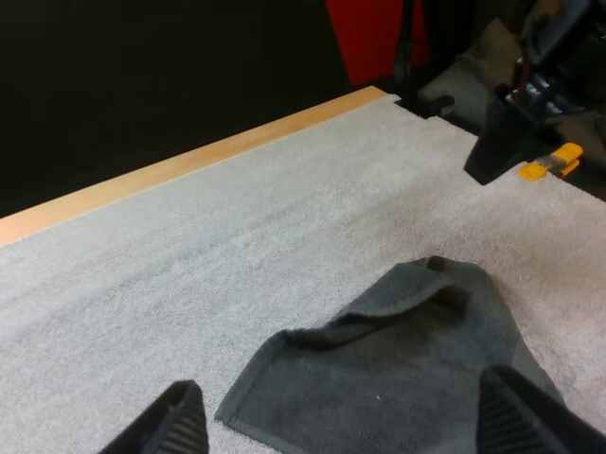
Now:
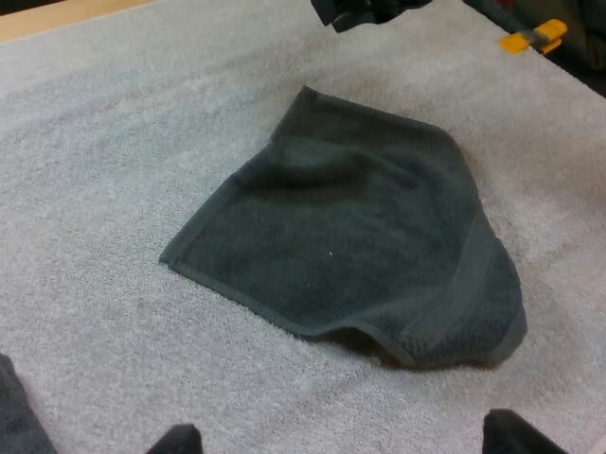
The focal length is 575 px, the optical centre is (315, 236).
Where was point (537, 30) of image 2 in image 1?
[554, 156]
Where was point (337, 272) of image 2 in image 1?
[386, 417]
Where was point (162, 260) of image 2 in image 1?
[217, 417]
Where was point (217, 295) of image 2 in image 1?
[271, 450]
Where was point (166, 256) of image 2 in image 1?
[220, 413]
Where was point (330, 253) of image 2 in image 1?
[378, 397]
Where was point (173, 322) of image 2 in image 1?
out of view
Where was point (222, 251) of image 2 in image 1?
[273, 402]
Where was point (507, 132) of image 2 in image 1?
[538, 259]
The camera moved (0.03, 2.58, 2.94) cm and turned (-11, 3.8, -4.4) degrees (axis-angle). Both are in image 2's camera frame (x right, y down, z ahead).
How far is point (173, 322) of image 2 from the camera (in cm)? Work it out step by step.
Match in image 1: out of view, so can't triangulate
Depth by eye: about 38.2 cm
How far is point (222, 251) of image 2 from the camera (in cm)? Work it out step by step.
Match in image 1: (273, 402)
Lens distortion: small
Without the rotation = (273, 402) rotated by (11, -3.8, 4.4) degrees = (228, 283)
Parallax in y = 283 - 251 = 32 px
Pixels from centre = 283 - 236 = 47 px
Depth = (focal length * move down - pixels from centre * move ahead) / parallax = (575 * 2.58 - 47 * 2.94) / 32 = (1483.5 - 138.18) / 32 = 1345.32 / 32 = 42.0 cm
